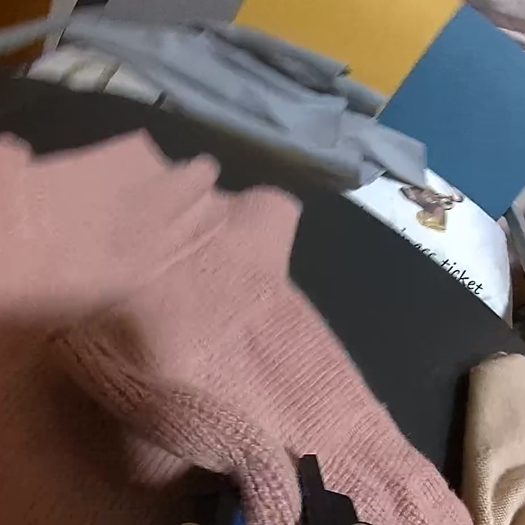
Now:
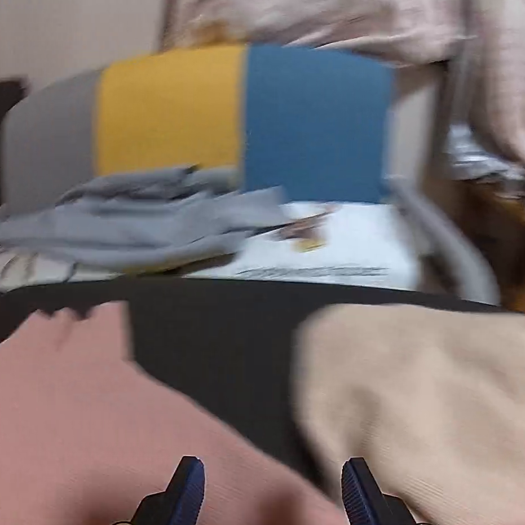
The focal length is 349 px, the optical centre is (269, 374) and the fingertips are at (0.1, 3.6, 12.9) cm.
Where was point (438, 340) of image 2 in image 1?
out of view
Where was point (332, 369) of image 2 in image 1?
[510, 440]
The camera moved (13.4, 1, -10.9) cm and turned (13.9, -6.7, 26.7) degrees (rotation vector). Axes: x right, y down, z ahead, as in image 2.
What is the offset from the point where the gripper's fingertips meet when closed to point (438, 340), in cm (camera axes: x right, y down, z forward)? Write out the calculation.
Match in image 1: out of view, so can't triangulate
Estimated depth ≈ 26.3 cm
Right of the camera ≈ 13.9 cm
Down from the camera ≈ -2.8 cm
Offset = (right, down, depth) − fingertips = (13.9, -2.8, 26.3) − (0.1, 3.6, 12.9) = (13.8, -6.4, 13.4) cm
Is that point where the fingertips would close? no
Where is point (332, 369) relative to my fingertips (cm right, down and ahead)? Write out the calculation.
Match in image 1: (510, 440)
Lens distortion: too large to triangulate
Estimated depth ≈ 26.4 cm
Right of the camera = (x − centre x) × depth / focal length = (332 − 269) × 26.4 / 349 = 4.8 cm
Down from the camera = (y − centre y) × depth / focal length = (369 − 374) × 26.4 / 349 = -0.4 cm
Offset = (right, down, depth) − fingertips = (4.8, -0.4, 26.4) − (0.1, 3.6, 12.9) = (4.7, -4.0, 13.5) cm
Is that point where the fingertips would close? no
